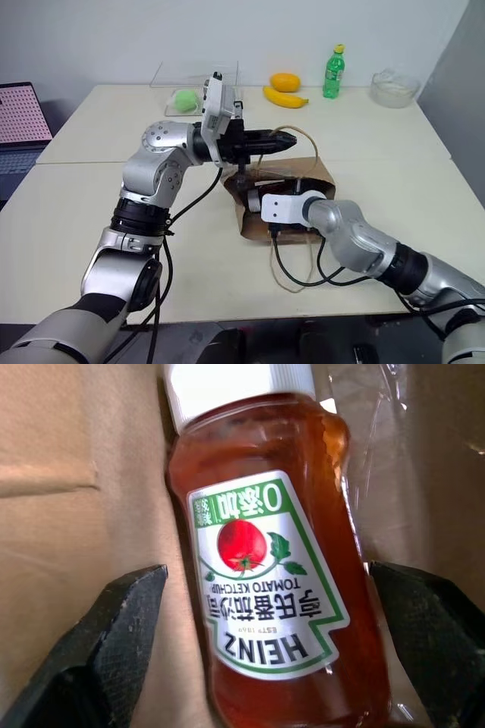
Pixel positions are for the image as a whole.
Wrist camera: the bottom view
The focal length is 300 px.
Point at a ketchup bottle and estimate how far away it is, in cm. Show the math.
Location: (265, 577)
Opposite edges: (193, 559), (352, 532)
Span in the image = √((352 − 193)² + (559 − 532)²) = 161 px
Real span ≈ 5.3 cm
Depth = focal length × real span / span in the image = 300 × 5.3 / 161 = 9.9 cm
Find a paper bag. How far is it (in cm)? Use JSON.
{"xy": [69, 455], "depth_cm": 8.4}
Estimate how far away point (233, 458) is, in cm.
9.1
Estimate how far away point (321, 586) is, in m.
0.09
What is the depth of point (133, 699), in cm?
7.6
